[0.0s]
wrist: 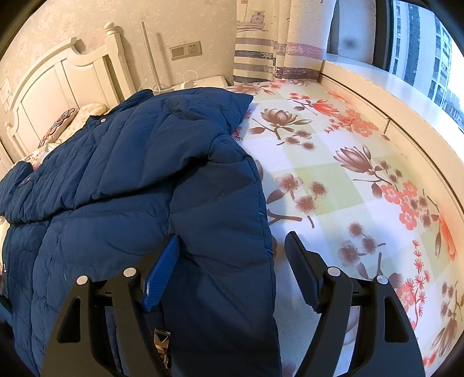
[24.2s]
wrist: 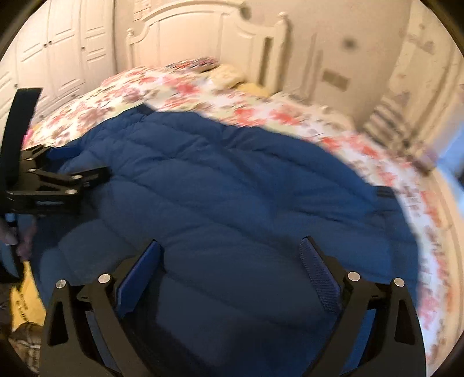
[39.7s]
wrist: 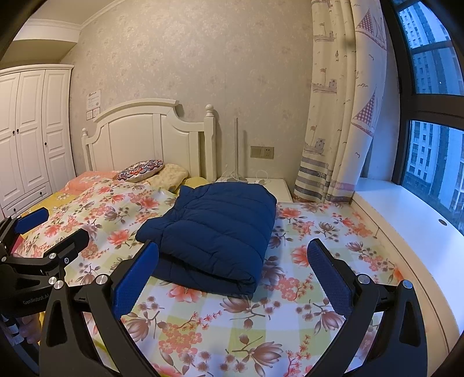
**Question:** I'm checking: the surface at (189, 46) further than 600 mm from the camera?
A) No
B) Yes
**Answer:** B)

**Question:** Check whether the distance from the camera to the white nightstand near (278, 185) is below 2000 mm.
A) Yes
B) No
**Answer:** A)

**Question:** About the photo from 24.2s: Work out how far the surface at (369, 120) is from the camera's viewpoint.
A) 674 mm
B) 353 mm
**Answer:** A)

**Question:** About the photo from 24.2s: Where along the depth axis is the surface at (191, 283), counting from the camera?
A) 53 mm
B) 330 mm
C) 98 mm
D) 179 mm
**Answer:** C)

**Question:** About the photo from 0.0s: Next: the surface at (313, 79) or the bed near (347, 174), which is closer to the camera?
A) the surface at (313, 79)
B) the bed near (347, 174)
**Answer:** B)

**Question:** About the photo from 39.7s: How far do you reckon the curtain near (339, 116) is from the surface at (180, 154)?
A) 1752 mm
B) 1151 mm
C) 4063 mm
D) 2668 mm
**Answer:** B)

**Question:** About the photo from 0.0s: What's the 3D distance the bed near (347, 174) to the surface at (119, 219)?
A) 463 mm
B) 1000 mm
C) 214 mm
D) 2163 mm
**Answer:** C)

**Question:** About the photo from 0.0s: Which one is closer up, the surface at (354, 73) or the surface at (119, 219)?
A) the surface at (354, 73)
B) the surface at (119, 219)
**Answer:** B)

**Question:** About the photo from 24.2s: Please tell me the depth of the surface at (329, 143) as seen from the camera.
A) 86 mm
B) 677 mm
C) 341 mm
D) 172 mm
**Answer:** C)

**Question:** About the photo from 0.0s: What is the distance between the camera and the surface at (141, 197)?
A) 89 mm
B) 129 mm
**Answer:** B)

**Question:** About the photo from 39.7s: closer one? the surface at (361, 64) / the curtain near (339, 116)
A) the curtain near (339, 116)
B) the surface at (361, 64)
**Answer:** B)

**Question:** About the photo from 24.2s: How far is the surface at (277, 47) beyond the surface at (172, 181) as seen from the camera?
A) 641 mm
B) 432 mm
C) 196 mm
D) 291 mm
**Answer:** A)

